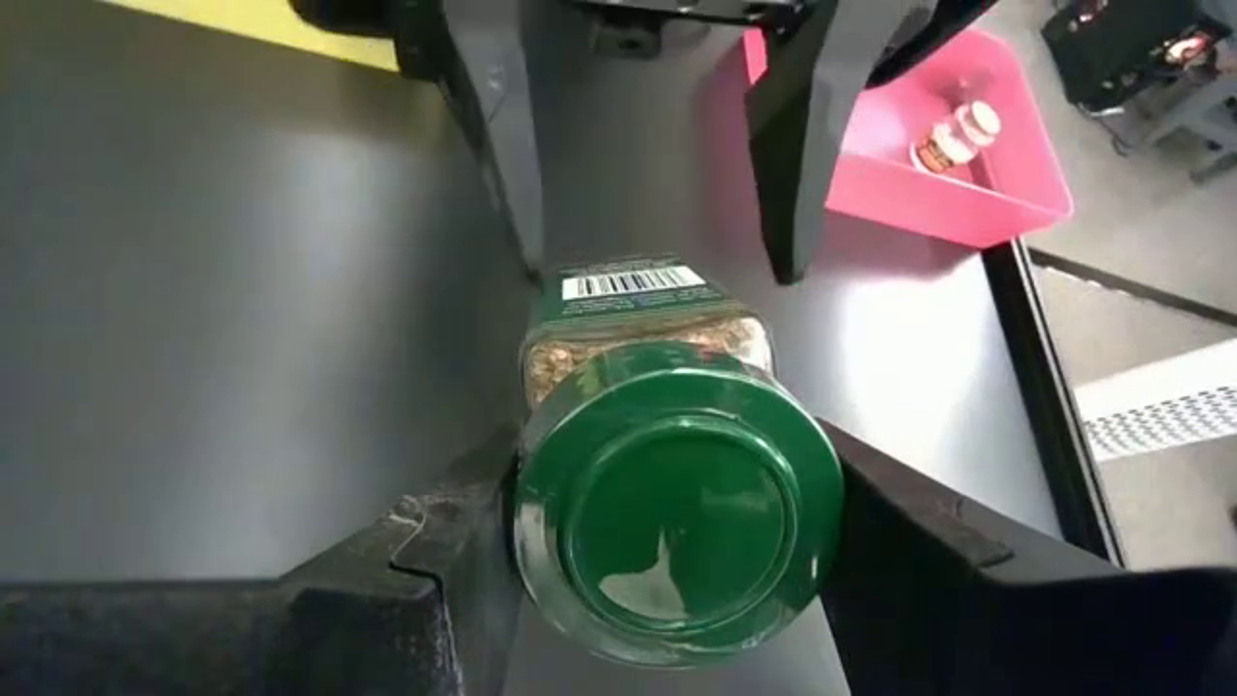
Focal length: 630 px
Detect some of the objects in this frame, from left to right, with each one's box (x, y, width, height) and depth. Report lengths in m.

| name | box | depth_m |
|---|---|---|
| small white-capped bottle | [910, 101, 91, 73] | 0.501 |
| white perforated panel | [1075, 342, 162, 118] | 1.166 |

